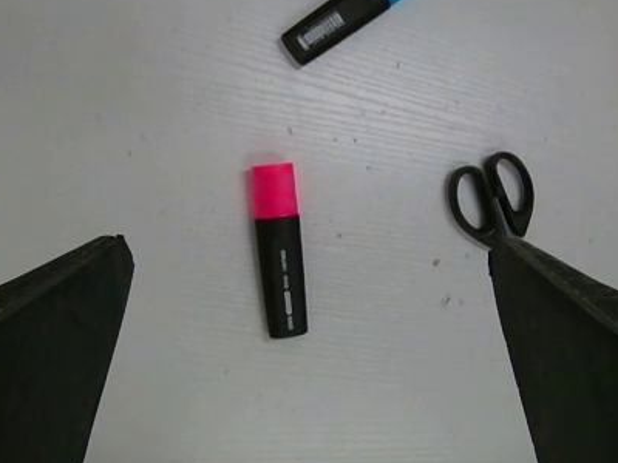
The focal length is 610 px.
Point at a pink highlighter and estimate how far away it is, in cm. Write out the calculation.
Location: (272, 181)
Edge pixels: (270, 164), (290, 337)
Apparent size = √((290 − 270)² + (337 − 164)²) = 174 px
True size ≈ 10.4 cm
Distance from the camera = focal length × true size / apparent size = 610 × 10.4 / 174 = 36.5 cm
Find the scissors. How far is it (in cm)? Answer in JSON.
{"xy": [502, 219], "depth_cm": 41.7}
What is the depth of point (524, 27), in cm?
44.3
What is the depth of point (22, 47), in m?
0.34
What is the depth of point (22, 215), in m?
0.33
